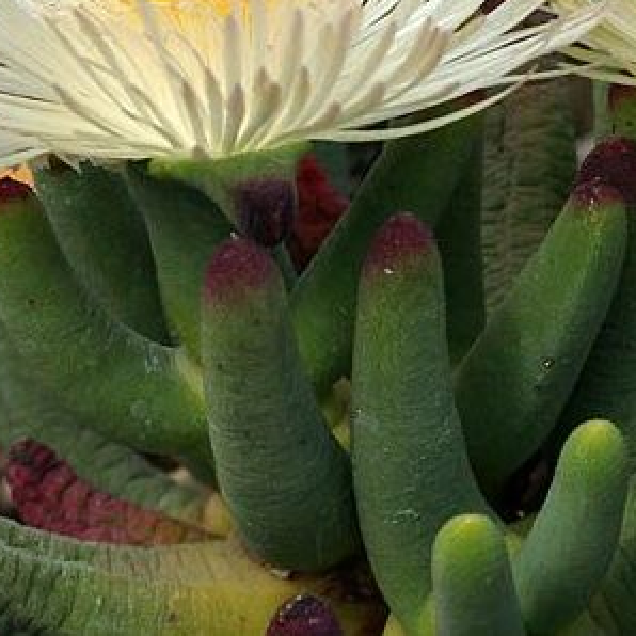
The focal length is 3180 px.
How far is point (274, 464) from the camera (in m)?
0.208
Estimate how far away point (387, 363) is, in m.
0.205
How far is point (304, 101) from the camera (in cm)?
19.6
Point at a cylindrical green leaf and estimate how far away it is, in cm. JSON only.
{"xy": [272, 419], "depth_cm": 20.5}
